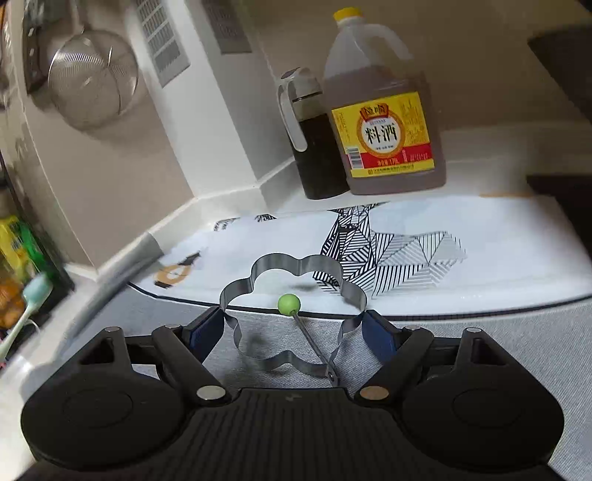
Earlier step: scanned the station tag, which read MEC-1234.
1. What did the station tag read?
MEC-1234
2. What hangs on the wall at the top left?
It is a round metal mesh strainer.
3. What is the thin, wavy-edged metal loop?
It looks like a flower-shaped or cloud-shaped cutter or mould ring.
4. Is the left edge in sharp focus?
No, it's blurry.
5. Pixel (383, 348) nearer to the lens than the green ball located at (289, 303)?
yes
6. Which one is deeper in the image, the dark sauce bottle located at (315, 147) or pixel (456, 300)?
dark sauce bottle located at (315, 147)
